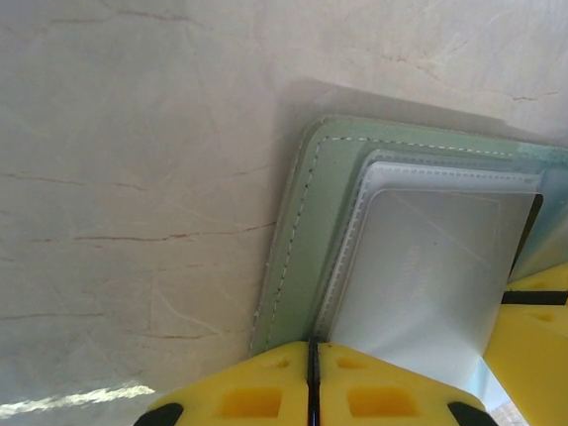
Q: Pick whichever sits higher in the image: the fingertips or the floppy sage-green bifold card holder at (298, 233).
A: the floppy sage-green bifold card holder at (298, 233)
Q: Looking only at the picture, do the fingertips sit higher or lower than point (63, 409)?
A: higher
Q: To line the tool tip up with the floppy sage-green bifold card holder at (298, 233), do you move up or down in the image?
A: up
